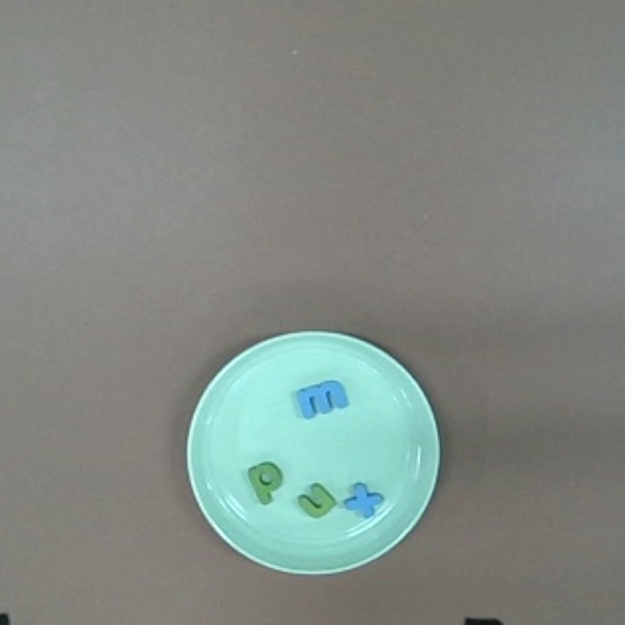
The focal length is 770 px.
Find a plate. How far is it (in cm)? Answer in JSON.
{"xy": [314, 442], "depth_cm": 62.9}
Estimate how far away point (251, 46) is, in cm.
58.1
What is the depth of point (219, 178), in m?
0.598
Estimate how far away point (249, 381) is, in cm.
62.0
